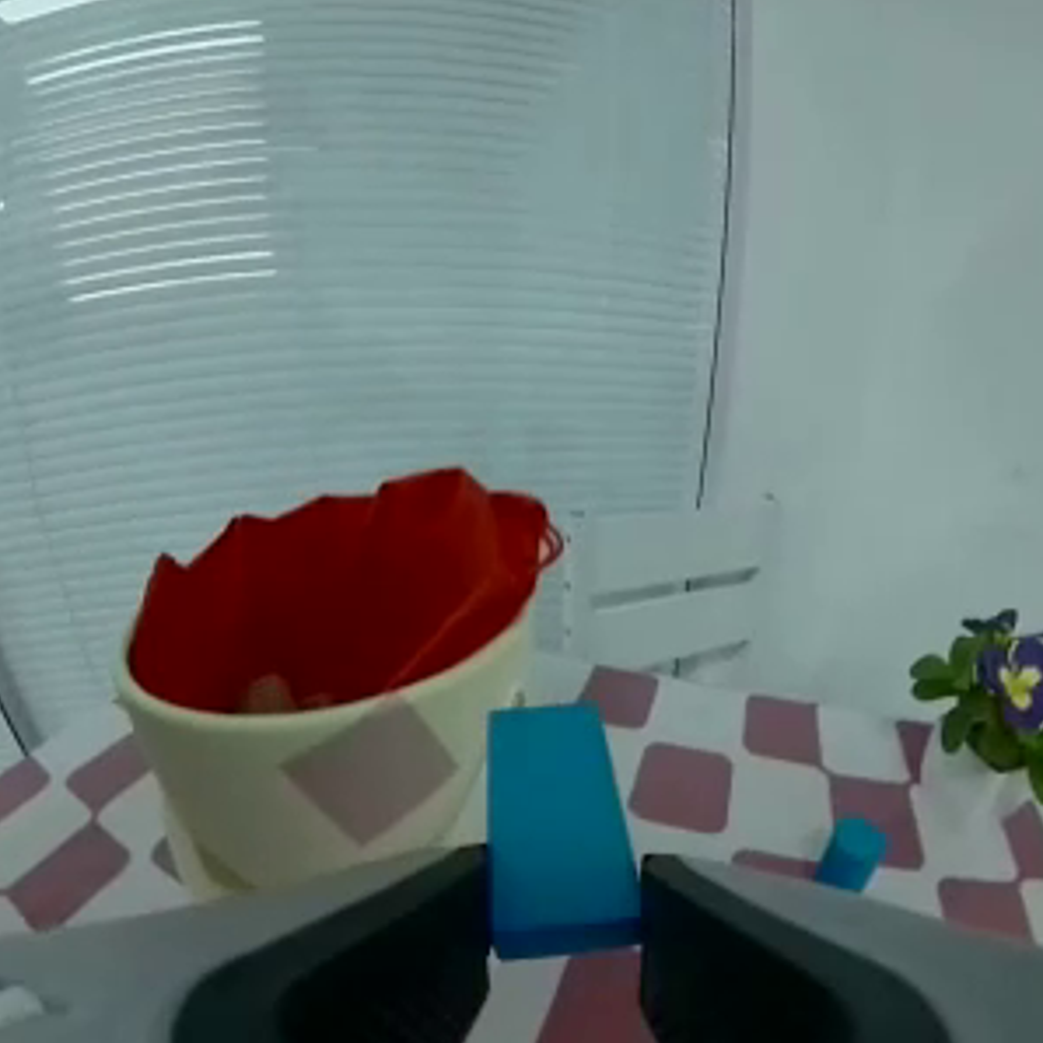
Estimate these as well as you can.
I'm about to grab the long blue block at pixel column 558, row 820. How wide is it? around 3.1 centimeters
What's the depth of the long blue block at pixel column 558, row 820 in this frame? around 11.5 centimeters
